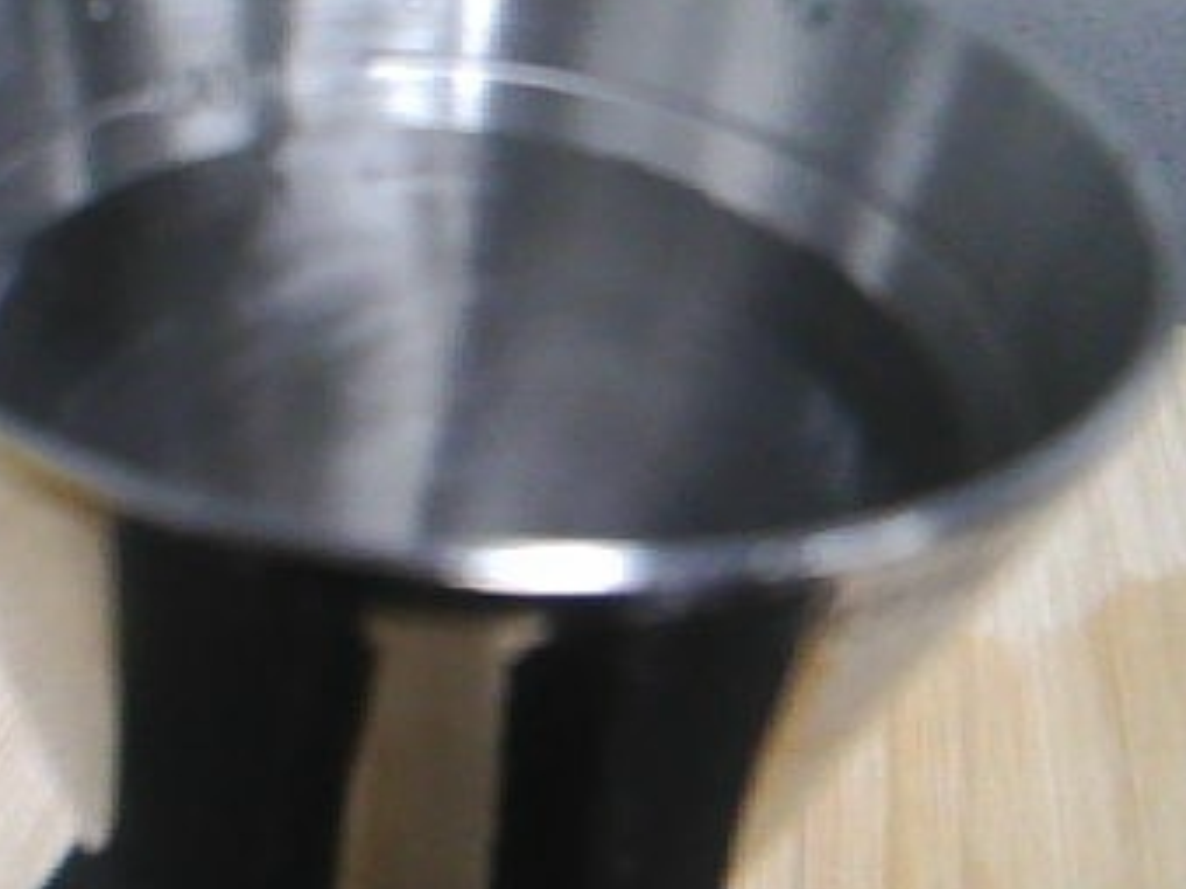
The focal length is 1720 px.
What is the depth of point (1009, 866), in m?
0.214
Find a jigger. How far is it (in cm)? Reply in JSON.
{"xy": [467, 344], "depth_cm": 11.3}
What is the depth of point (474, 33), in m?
0.110
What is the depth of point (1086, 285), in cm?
8.6
